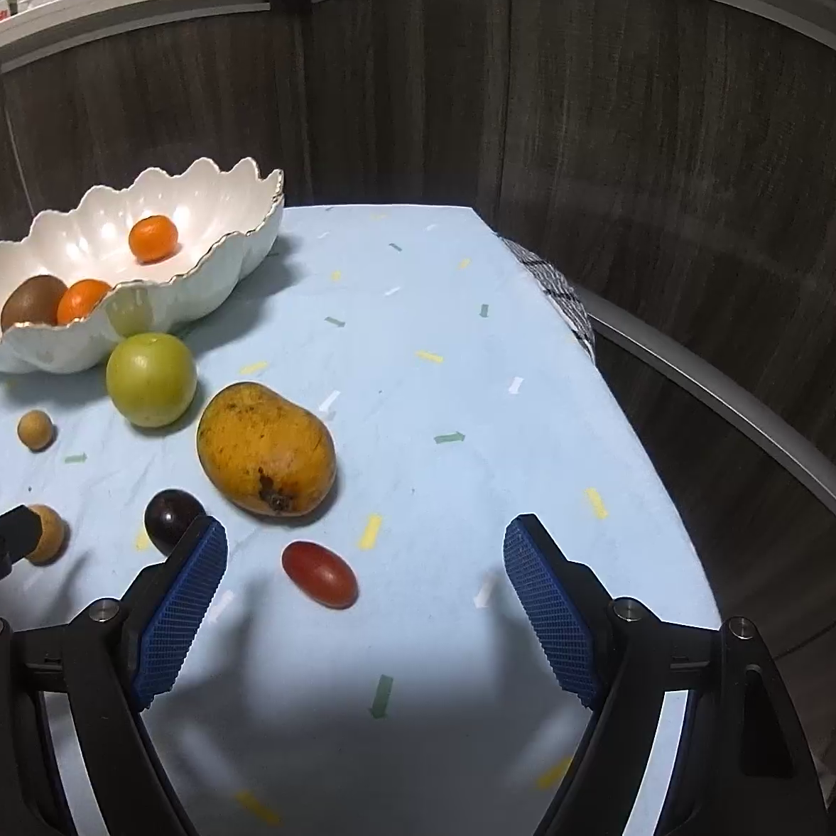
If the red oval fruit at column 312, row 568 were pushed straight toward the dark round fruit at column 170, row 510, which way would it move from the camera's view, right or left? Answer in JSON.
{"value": "left"}
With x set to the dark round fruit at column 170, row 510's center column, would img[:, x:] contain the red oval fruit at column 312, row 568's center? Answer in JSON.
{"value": "yes"}
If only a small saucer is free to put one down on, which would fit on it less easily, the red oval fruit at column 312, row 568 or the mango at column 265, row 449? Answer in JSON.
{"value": "the mango"}
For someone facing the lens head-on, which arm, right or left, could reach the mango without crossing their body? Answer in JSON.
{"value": "right"}
